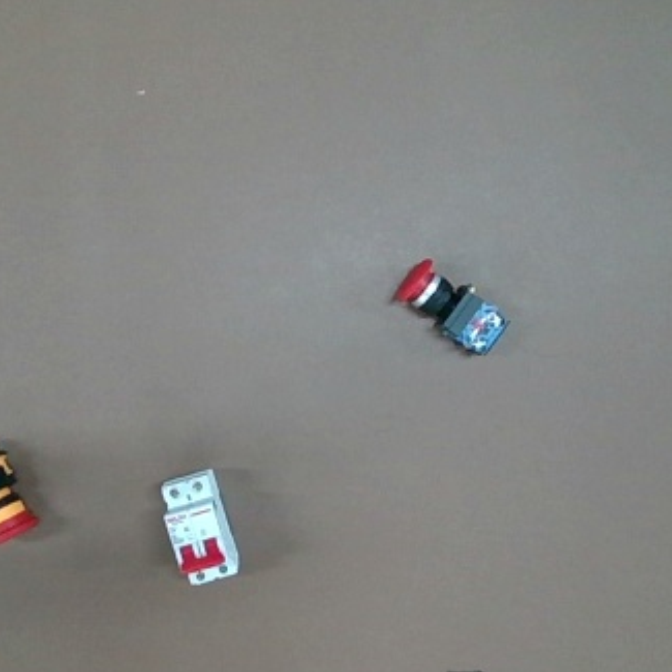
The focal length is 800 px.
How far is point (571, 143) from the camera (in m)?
0.60
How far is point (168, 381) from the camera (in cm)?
61.8
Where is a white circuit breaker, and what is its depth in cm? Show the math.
Pixel: (197, 517)
Edges: (183, 476), (214, 579)
Apparent span = √((214 - 183)² + (579 - 476)²) = 108 px
True span ≈ 7.7 cm
Depth = focal length · true span / apparent span = 800 · 7.7 / 108 = 57.0 cm
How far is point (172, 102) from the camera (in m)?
0.60
